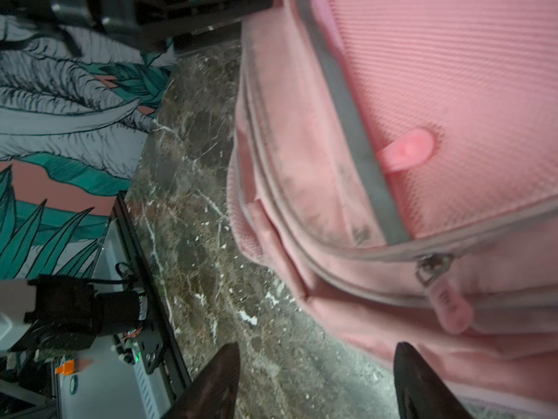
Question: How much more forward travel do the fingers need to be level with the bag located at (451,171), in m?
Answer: The bag located at (451,171): 0.026 metres.

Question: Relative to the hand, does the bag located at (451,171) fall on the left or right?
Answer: The answer is right.

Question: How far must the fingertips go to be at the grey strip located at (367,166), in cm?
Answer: About 7.4 centimetres from the grey strip located at (367,166).

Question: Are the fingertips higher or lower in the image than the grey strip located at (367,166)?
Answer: In the image, the fingertips appear lower than the grey strip located at (367,166).

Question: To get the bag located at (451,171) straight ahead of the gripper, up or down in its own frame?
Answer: For pointing at the bag located at (451,171), the required vertical shift in the gripper frame is up.

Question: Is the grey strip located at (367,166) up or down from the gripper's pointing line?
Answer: To aim directly at the grey strip located at (367,166), the end effector must shift, in its own frame, up.

